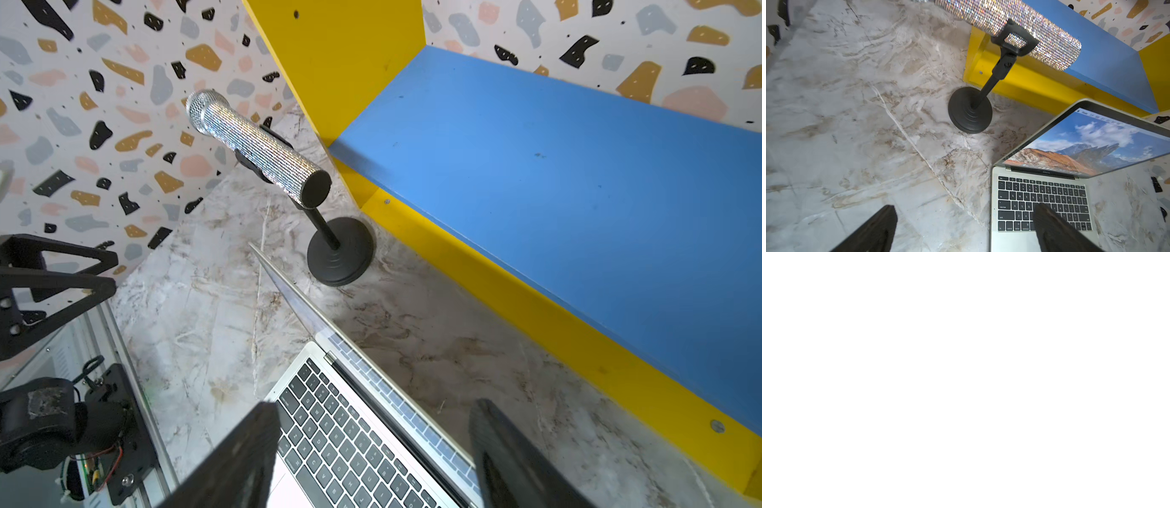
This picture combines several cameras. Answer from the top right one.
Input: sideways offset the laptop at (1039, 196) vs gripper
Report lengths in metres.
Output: 0.179m right
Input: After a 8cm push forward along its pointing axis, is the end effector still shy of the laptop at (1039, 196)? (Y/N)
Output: Y
